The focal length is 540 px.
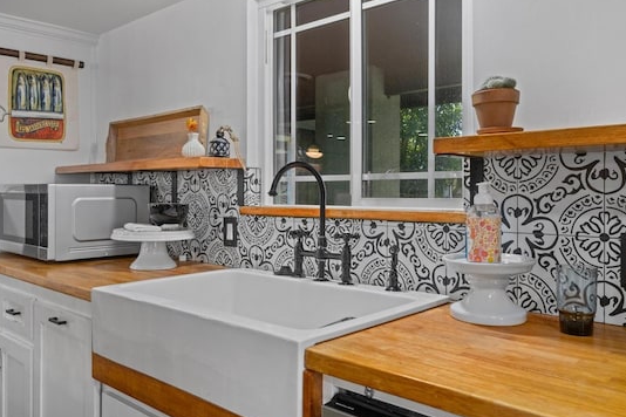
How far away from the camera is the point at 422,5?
1807 mm

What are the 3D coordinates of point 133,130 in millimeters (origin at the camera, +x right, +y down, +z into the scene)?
(-979, -424, 2890)

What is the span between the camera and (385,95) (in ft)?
6.22

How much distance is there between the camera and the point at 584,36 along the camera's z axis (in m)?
1.38

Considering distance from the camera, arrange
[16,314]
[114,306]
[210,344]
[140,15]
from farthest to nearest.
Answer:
1. [140,15]
2. [16,314]
3. [114,306]
4. [210,344]

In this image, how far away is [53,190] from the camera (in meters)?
2.35

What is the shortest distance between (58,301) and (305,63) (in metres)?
1.33

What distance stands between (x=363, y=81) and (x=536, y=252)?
2.85ft

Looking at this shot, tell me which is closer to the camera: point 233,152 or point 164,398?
point 164,398

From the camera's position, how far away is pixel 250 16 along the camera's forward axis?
2254 millimetres

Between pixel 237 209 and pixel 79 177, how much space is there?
1367 millimetres

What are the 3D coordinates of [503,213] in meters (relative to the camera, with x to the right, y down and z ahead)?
(0.54, 0.01, 1.53)

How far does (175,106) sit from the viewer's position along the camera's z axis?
262 cm

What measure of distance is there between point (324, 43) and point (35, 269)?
1.53m

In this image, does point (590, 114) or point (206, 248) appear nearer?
point (590, 114)

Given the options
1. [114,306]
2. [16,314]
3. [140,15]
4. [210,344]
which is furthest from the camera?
[140,15]

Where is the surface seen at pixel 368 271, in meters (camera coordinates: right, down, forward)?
(0.19, 0.21, 1.83)

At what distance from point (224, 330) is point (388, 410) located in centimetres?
44

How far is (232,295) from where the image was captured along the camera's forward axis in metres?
2.14

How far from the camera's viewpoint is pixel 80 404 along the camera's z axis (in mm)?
1817

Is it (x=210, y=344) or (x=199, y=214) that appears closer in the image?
(x=210, y=344)

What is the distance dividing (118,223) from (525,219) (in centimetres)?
189

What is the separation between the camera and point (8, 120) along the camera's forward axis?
2.86 m
